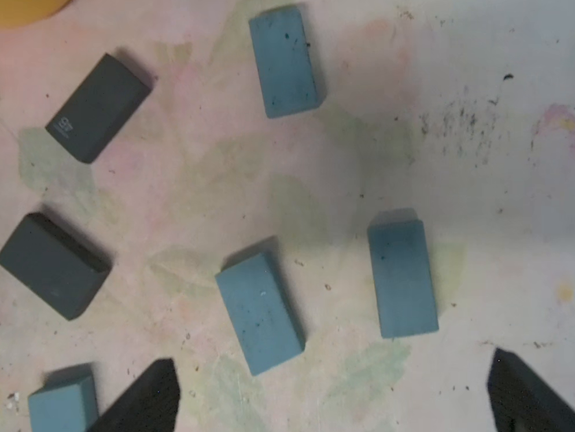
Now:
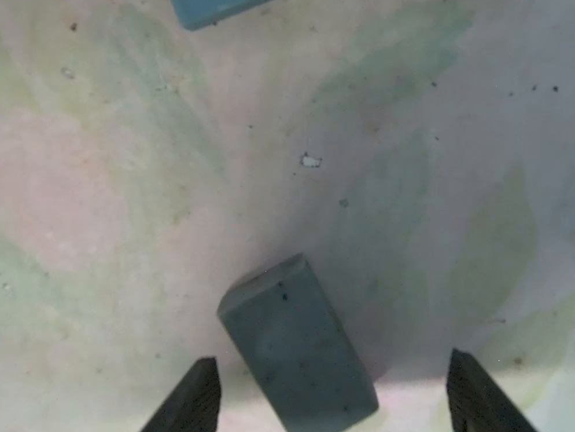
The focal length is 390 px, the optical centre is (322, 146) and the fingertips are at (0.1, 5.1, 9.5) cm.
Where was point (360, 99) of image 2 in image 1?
[349, 400]
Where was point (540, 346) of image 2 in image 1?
out of view
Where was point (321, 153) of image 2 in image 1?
out of view
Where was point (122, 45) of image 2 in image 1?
[220, 377]
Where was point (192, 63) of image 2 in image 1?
[256, 385]
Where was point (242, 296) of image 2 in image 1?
out of view
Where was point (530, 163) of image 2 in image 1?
out of view
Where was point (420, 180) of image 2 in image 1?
out of view
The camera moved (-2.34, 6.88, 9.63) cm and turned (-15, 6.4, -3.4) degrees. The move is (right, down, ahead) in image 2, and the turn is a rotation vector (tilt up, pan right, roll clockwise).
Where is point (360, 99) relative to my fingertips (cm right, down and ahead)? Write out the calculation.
Match in image 1: (349, 400)
Lens distortion: small, but non-square pixels can throw off triangulation
Depth: about 10.1 cm
Right of the camera = (x - centre x) * depth / focal length = (360 - 322) * 10.1 / 390 = 1.0 cm
Down from the camera = (y - centre y) * depth / focal length = (99 - 146) * 10.1 / 390 = -1.2 cm
Offset = (right, down, depth) - fingertips = (1.0, -1.2, 10.1) - (0.1, 5.1, 9.5) = (0.9, -6.3, 0.6) cm
Is that point where the fingertips would close? no
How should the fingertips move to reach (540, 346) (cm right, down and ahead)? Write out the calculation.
Match in image 1: out of view, so can't triangulate
Depth: about 11.6 cm
Right of the camera: about 6.5 cm
Down from the camera: about 5.5 cm
Offset = (right, down, depth) - fingertips = (6.5, 5.5, 11.6) - (0.1, 5.1, 9.5) = (6.4, 0.4, 2.1) cm
Is that point where the fingertips would close? no
